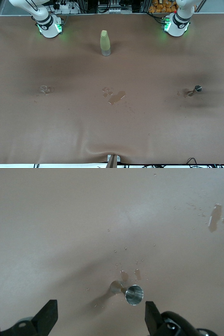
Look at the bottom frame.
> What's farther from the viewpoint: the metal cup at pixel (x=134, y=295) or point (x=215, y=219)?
It's point (x=215, y=219).
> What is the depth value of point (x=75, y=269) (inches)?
Looks like 17 in.
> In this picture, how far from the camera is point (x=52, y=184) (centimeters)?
Point (x=52, y=184) sits about 42 cm away.
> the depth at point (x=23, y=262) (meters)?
Looks like 0.38 m.
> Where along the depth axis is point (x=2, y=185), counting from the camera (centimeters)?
Roughly 38 cm from the viewpoint.
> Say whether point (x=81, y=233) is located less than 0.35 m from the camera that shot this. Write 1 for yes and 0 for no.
0
